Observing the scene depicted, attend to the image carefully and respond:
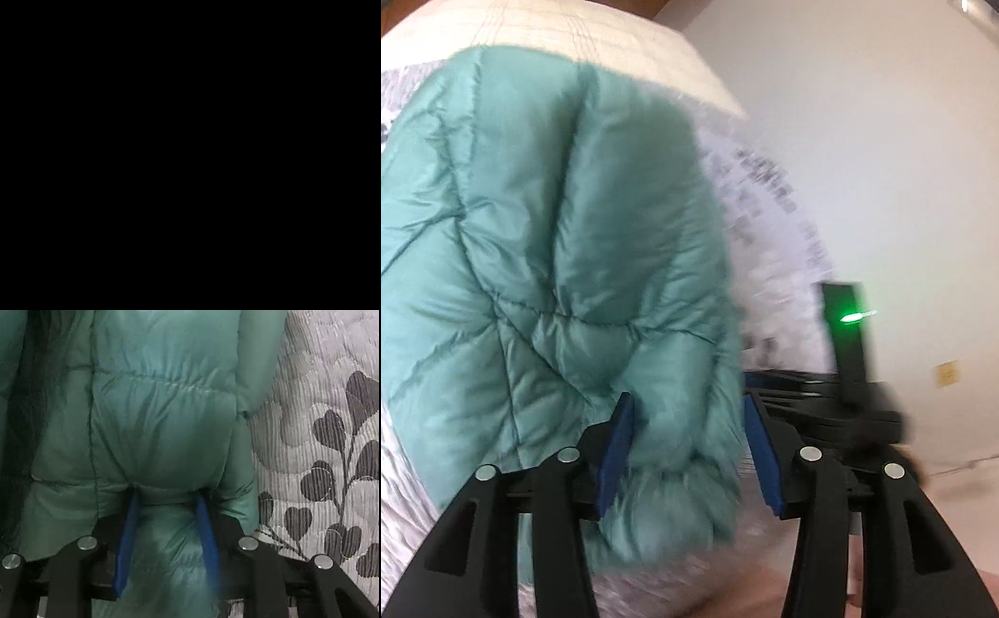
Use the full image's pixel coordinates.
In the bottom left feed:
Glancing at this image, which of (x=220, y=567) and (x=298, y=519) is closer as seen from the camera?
(x=220, y=567)

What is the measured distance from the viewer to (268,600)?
59 mm

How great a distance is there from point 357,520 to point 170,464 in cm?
10.5

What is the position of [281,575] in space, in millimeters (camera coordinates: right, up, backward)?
(28, -34, -67)

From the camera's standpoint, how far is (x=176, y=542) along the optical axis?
0.364ft

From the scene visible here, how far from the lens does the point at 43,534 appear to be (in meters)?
0.110

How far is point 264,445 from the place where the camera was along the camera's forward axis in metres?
0.133

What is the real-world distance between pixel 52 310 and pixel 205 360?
92 millimetres

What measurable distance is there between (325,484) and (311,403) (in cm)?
4.4

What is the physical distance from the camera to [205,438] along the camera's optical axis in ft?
0.334

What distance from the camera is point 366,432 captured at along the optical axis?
0.113 m

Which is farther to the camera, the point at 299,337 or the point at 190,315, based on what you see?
the point at 299,337

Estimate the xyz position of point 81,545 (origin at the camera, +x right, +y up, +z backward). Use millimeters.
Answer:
(-35, -28, -75)

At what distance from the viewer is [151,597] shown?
0.106 m

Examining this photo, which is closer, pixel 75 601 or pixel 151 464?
pixel 75 601

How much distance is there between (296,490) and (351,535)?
0.042 meters

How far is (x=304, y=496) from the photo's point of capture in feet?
0.408

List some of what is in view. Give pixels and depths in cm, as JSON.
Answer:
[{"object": "teal quilted puffer jacket", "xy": [166, 351], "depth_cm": 9.1}]
